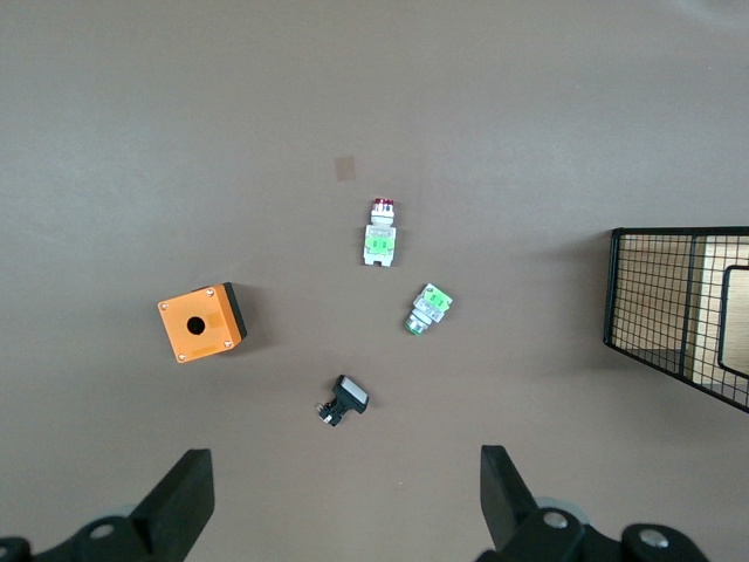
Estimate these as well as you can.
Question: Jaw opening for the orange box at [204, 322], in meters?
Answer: The estimated width of the orange box at [204, 322] is 0.086 m.

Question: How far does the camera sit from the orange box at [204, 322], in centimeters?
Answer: The orange box at [204, 322] has a depth from the camera of 54.2 cm.

